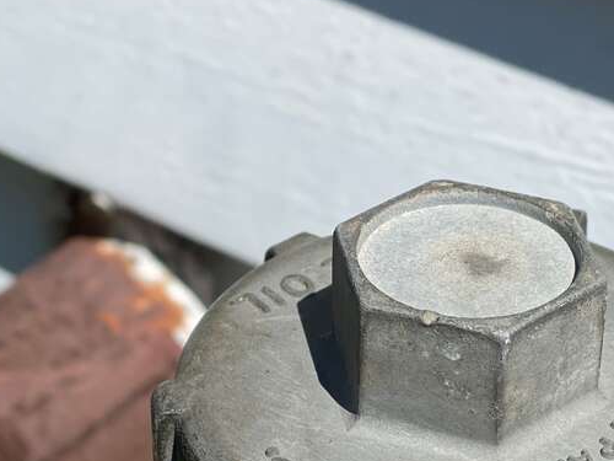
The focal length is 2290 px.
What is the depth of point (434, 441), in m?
0.30
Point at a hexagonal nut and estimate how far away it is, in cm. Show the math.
Pixel: (467, 311)
Edge pixels: (332, 293), (601, 326)
Span in pixels = sqrt((601 - 332)^2 + (326 - 293)^2) = 271 px
Actual span ≈ 3.6 cm
Distance from the camera = focal length * actual span / span in pixels = 2290 * 3.6 / 271 = 30.4 cm
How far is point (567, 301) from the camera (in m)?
0.30
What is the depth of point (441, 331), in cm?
29.5
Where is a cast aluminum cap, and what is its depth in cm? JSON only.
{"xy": [459, 440], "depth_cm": 30.2}
